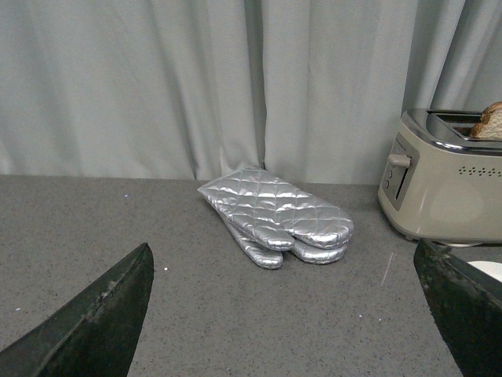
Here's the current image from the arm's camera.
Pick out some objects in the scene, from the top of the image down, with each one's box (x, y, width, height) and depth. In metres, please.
gray curtain: [0, 0, 502, 184]; 0.566 m
bread slice: [469, 101, 33, 40]; 0.447 m
beige toaster: [378, 109, 124, 134]; 0.456 m
silver oven mitt: [198, 167, 155, 96]; 0.550 m
silver oven mitt: [222, 217, 61, 52]; 0.469 m

